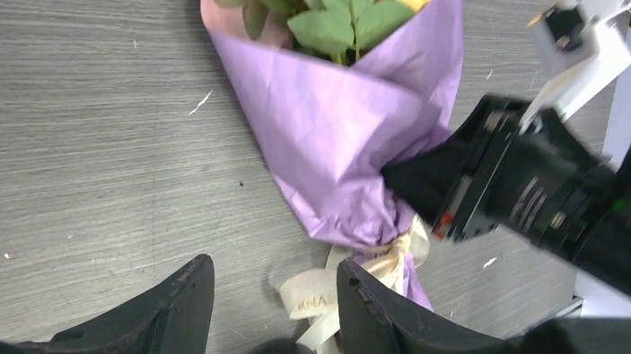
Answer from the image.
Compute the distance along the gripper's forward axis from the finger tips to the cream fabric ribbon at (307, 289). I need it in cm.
9 cm
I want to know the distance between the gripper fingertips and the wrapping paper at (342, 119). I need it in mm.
139 mm
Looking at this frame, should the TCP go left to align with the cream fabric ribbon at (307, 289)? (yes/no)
no
